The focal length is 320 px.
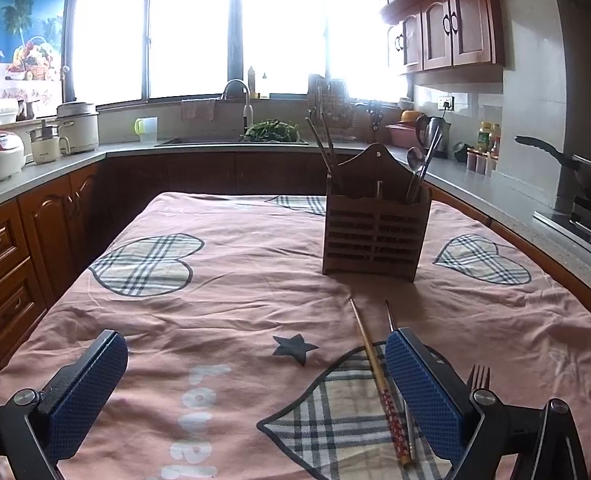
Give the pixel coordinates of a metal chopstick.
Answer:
[391,322]

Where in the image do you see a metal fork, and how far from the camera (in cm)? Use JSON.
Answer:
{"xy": [477, 375], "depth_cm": 26.4}

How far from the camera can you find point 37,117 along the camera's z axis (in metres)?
1.48

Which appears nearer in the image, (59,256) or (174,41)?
(59,256)

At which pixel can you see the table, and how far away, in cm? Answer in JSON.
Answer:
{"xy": [217, 293], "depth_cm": 38.1}

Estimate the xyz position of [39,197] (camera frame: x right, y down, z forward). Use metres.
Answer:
(-0.951, -0.166, 0.889)

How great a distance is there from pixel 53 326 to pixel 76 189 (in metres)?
1.18

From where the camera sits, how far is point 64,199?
1070 mm

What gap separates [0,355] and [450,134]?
2384 millimetres

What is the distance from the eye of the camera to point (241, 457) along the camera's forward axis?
0.18m

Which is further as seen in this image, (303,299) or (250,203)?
(250,203)

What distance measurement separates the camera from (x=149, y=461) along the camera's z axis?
16.4 centimetres

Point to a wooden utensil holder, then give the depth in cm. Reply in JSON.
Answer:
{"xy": [376, 231], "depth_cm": 42.4}

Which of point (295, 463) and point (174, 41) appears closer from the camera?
point (295, 463)

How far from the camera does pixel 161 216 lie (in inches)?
24.72

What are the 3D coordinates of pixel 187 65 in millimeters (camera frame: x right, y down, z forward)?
(-743, -1273, 1936)

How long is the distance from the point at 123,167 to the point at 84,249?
18.88 inches

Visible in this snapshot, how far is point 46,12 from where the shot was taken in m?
1.25

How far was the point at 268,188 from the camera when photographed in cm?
157.0

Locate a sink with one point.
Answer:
[230, 141]

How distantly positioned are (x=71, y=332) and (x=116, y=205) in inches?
57.23

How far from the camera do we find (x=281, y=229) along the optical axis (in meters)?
0.59
